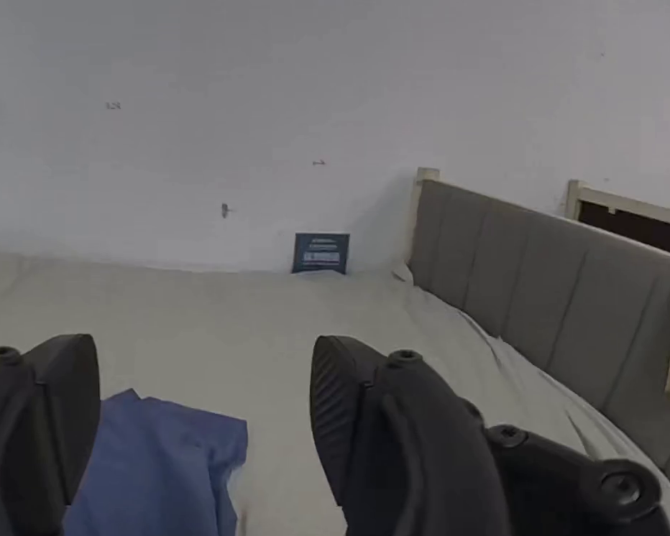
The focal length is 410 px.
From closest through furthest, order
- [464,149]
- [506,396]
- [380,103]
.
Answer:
[506,396] → [380,103] → [464,149]

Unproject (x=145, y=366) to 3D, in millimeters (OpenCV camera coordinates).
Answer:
(-315, 187, 657)

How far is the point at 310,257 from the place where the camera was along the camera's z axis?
1.29 meters

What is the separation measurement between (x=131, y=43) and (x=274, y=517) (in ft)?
3.71

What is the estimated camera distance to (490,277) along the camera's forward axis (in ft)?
3.05

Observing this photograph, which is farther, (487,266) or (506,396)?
(487,266)

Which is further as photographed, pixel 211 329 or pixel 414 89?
pixel 414 89

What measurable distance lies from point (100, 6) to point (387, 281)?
3.817ft

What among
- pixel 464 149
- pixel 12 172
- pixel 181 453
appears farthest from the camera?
pixel 464 149

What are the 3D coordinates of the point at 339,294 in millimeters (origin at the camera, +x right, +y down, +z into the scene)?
(14, 70, 1113)

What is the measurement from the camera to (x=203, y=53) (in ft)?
3.20

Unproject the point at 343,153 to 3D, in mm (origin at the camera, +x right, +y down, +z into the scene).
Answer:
(35, -343, 1223)

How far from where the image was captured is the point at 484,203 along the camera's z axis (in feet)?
3.17

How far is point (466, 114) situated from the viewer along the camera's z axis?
1.34 m

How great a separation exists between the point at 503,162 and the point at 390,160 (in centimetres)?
49.7

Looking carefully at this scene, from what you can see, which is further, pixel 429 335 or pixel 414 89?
pixel 414 89

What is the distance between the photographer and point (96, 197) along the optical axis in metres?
1.00

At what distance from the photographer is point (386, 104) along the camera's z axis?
1.22m

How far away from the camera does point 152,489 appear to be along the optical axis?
421 millimetres

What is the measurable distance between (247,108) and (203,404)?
0.82 meters

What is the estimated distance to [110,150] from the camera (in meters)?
0.97

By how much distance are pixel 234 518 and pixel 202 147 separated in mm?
946

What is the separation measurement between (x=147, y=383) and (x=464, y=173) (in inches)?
47.58
